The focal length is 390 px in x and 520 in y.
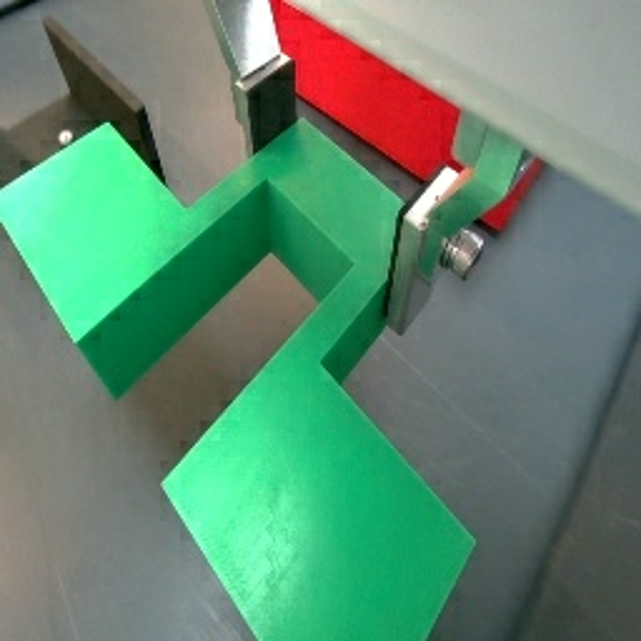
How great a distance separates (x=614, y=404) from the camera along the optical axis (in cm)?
19.3

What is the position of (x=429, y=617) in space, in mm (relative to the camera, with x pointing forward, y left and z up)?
(91, -27, -52)

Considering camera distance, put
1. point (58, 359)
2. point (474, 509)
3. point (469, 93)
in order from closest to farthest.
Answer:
point (469, 93)
point (474, 509)
point (58, 359)

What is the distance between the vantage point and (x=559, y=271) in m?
0.242

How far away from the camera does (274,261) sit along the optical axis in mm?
244

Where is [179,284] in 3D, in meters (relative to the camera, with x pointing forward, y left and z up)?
(0.139, 0.048, 0.010)

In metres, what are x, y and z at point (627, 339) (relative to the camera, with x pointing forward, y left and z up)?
(0.221, -0.179, -0.008)

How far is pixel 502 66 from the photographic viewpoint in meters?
0.061

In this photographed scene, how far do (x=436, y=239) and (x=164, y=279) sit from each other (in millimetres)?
89

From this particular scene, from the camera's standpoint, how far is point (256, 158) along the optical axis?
0.504 feet

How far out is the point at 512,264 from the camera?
244 mm

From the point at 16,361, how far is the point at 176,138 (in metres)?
0.158

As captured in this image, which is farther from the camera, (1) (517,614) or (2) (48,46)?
(2) (48,46)

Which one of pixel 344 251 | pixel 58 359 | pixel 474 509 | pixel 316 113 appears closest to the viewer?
pixel 344 251

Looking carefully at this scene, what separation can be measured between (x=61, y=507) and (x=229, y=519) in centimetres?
12.9

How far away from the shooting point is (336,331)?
122 mm

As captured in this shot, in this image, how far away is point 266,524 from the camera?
9.7 cm

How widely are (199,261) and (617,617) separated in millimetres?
176

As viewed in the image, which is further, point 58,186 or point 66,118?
point 66,118

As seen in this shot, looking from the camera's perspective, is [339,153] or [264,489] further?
[339,153]

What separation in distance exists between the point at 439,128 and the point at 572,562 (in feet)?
0.611

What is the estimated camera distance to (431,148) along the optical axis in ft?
0.830

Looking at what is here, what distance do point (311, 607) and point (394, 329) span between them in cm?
7.5
